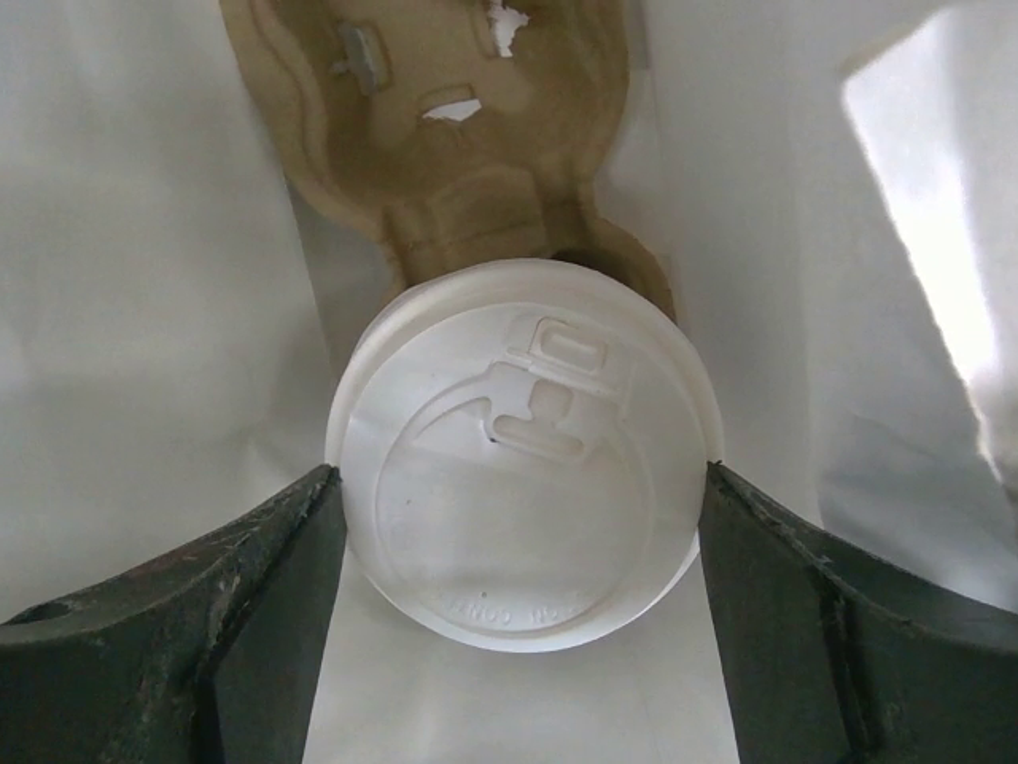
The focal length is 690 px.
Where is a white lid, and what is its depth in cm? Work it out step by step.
Position in the image: (527, 420)
Edges: (471, 644), (570, 264)
Size in pixels = sqrt((570 - 471)^2 + (644 - 264)^2) = 393 px
Actual size: about 8.3 cm
Distance from the camera = focal length * actual size / size in pixels = 690 * 8.3 / 393 = 14.6 cm
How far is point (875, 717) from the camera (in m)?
0.072
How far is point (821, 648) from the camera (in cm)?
8.5
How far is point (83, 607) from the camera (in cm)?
7.6
